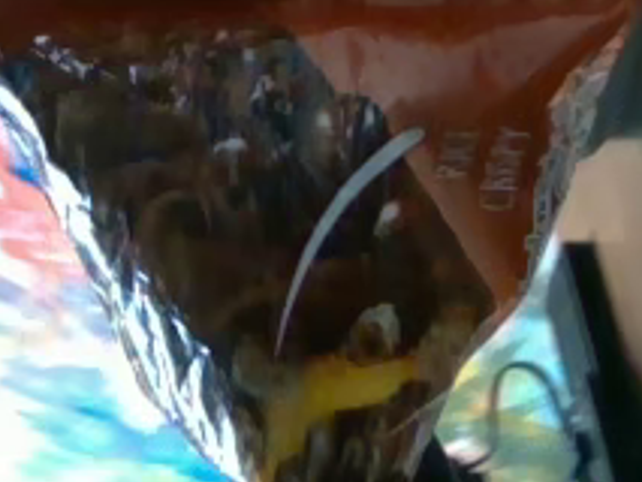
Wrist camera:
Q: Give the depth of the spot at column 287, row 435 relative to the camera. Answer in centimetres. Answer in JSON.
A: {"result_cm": 7.2}
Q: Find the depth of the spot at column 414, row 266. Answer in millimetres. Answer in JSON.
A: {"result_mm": 75}
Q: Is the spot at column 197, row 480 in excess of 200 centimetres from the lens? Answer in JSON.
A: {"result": false}
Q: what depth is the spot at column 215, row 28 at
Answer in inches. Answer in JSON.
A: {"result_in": 3.2}
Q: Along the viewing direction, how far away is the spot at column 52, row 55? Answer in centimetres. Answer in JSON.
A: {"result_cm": 8.2}
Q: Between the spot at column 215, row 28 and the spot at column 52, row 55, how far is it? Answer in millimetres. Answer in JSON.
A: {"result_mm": 14}
